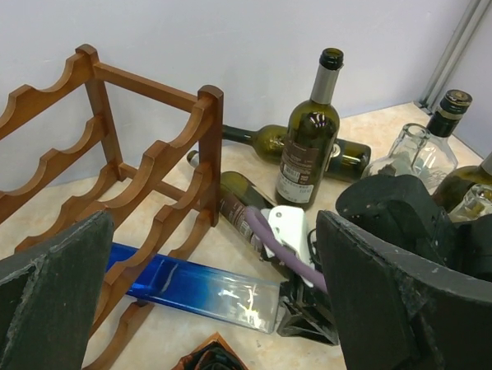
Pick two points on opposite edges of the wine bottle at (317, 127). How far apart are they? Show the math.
Physical size ≈ 7.0 cm
Endpoints: (289, 121), (336, 132)
Apparent size = √((336 − 289)² + (132 − 121)²) = 48 px
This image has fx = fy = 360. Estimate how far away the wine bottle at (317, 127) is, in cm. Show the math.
Distance = focal length × physical size ÷ apparent size = 360 × 7.0 ÷ 48 = 52.5 cm
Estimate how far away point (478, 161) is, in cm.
73.7
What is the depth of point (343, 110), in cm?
84.5
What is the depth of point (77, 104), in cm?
60.8
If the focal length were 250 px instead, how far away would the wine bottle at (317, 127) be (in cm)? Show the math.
Distance = focal length × physical size ÷ apparent size = 250 × 7.0 ÷ 48 = 36.5 cm
